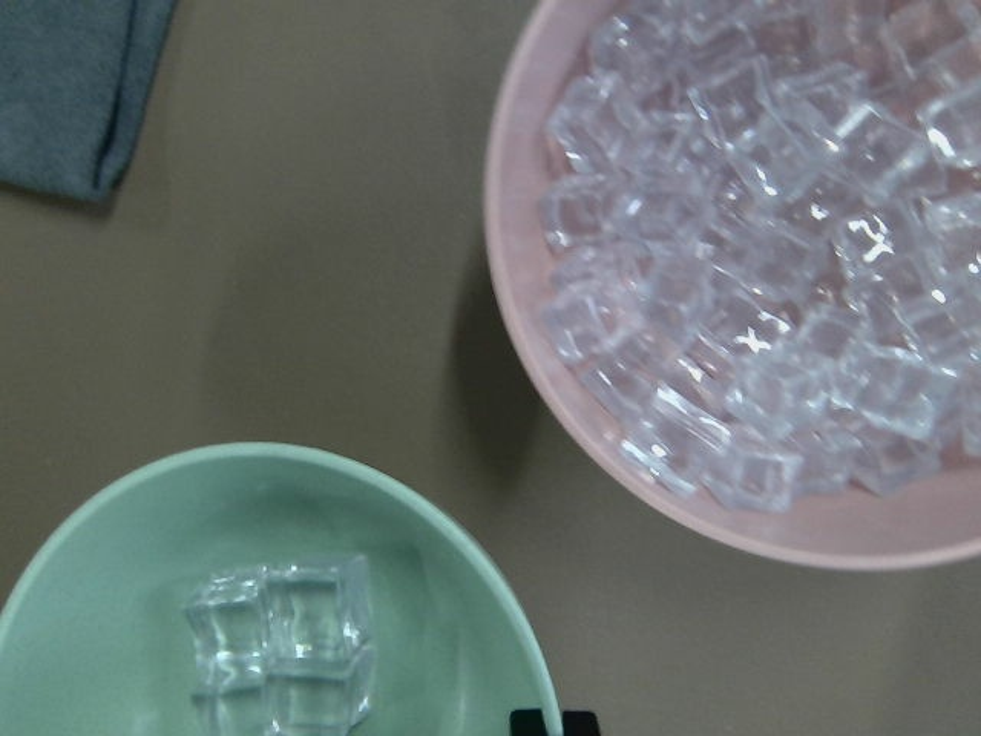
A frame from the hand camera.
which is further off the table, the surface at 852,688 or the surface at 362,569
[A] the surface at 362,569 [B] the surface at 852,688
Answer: A
